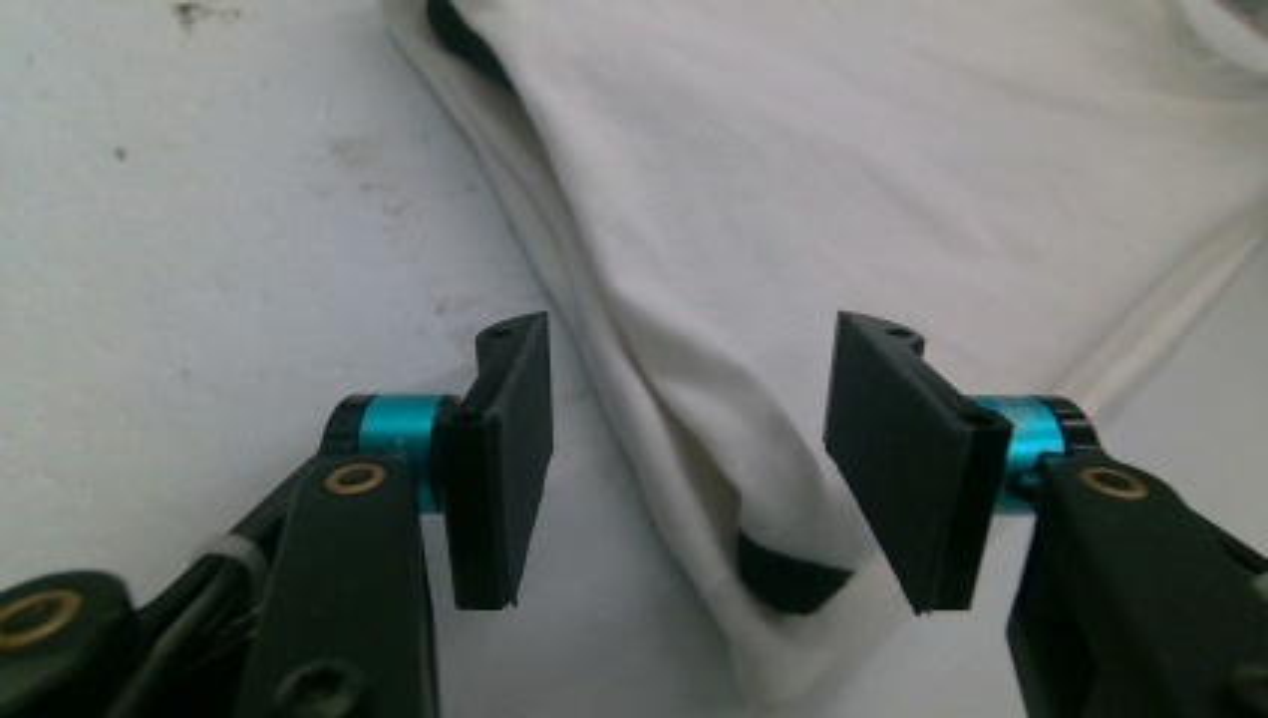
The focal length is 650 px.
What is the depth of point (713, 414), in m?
0.10
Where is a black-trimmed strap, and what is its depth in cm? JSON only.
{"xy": [793, 584], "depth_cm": 9.6}
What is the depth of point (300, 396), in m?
0.11
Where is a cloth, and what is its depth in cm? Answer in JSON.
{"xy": [970, 172], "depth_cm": 19.6}
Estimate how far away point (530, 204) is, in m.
0.13
